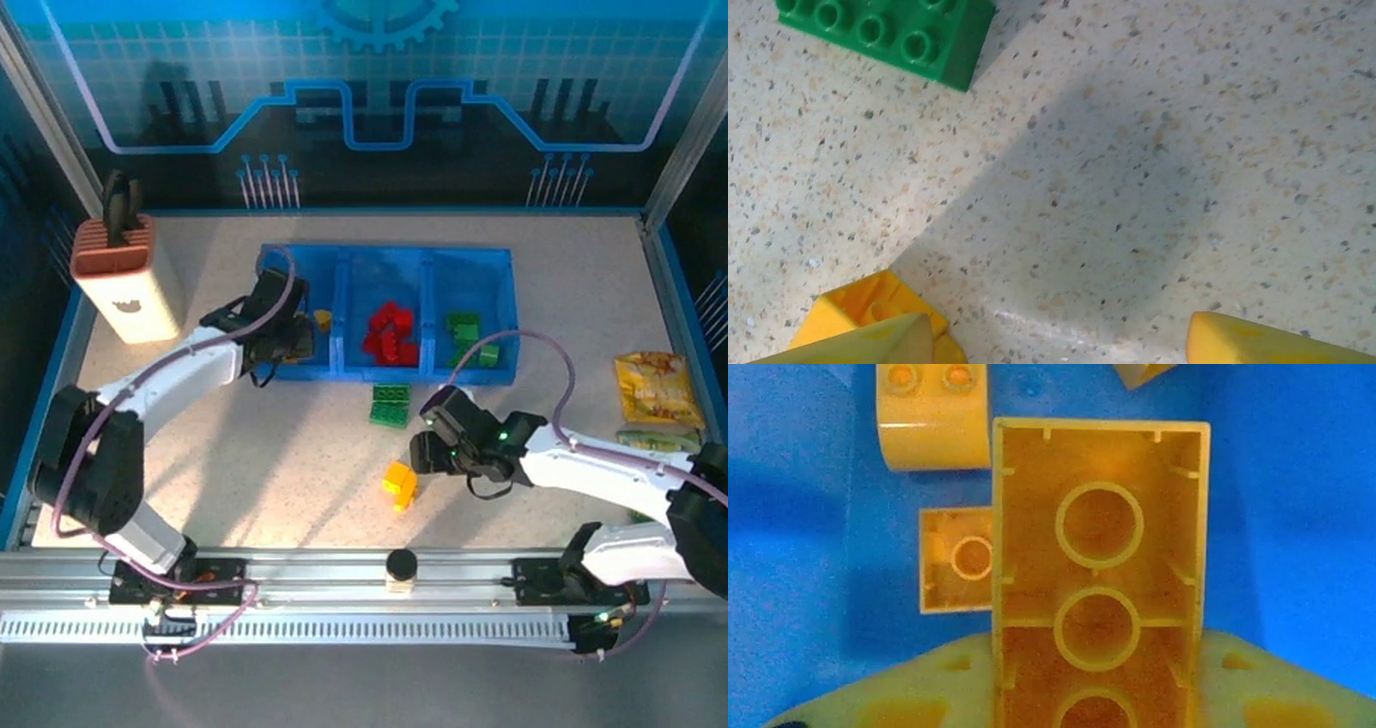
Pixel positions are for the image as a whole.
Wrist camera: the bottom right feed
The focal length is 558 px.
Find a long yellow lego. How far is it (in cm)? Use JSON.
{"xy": [1101, 609], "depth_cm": 8.7}
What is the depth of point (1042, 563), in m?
0.087
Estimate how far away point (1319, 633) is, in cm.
12.6
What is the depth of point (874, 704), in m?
0.069
